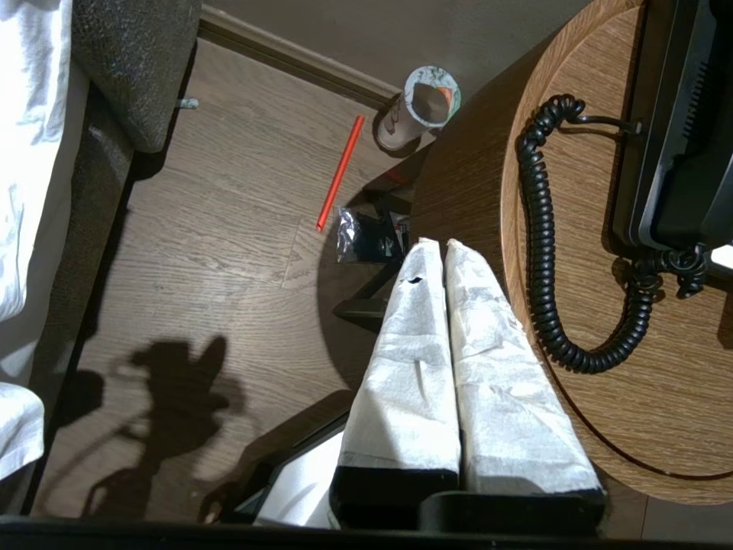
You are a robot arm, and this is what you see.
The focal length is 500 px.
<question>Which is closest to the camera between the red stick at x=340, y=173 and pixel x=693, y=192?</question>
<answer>Pixel x=693, y=192.</answer>
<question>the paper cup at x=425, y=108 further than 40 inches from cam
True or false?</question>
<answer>False.</answer>
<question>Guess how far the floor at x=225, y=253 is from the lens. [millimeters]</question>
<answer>~863 millimeters.</answer>
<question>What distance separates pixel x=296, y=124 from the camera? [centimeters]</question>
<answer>~90.9 centimeters.</answer>
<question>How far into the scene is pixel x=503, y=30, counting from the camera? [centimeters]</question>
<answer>~65.7 centimeters.</answer>
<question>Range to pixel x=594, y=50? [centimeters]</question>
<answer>~34.5 centimeters.</answer>
